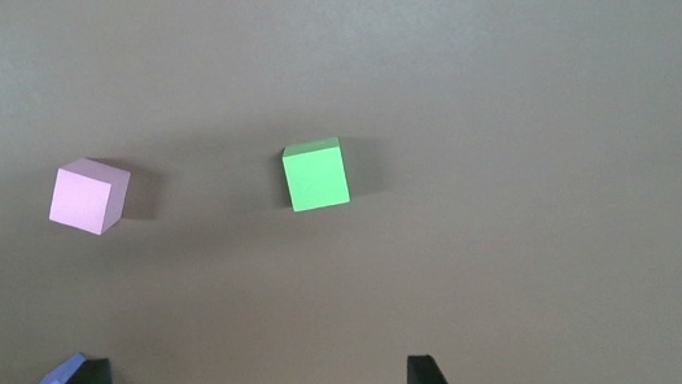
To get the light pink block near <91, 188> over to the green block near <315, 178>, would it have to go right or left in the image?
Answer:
Right
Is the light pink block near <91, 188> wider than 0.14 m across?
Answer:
No
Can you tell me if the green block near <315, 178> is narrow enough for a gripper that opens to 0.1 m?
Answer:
Yes
